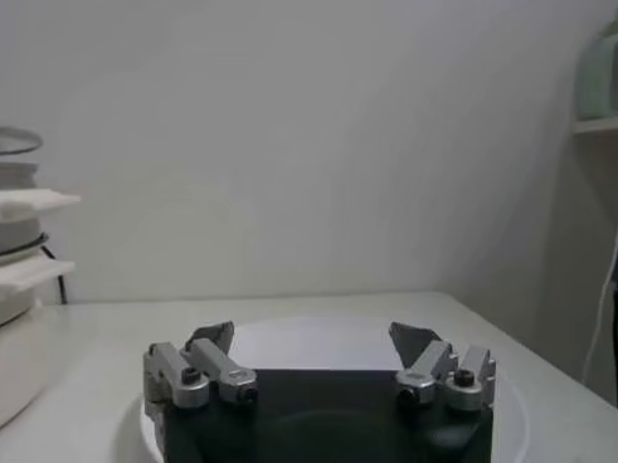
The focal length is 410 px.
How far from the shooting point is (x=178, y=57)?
23.93 inches

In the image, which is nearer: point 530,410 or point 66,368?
point 530,410

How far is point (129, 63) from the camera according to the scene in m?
0.603

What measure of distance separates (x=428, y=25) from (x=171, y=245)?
1.734 feet

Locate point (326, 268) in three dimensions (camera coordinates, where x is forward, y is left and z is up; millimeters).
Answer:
(689, -29, -62)

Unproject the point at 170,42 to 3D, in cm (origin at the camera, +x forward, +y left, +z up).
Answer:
(60.3, 20.6, 28.1)

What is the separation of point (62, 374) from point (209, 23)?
1.662ft

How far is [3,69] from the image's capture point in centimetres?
59.2

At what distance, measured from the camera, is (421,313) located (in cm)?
61.3

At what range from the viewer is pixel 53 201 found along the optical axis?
13.14 inches

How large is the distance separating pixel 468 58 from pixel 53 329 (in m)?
0.738

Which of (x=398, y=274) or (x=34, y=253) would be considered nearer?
(x=34, y=253)

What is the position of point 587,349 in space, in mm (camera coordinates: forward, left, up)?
(782, -519, -220)

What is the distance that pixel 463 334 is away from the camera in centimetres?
54.1

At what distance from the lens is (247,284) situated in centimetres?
67.5

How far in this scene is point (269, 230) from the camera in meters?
0.665

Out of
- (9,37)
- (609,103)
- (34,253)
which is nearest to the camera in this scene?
(34,253)

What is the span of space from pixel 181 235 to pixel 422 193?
0.398m

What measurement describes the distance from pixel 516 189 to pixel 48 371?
721mm

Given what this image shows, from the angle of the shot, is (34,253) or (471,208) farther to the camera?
(471,208)

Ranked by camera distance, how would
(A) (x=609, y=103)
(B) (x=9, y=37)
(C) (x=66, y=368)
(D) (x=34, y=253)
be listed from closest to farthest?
(D) (x=34, y=253), (C) (x=66, y=368), (B) (x=9, y=37), (A) (x=609, y=103)

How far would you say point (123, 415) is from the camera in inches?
14.18

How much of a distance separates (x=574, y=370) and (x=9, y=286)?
90.6cm
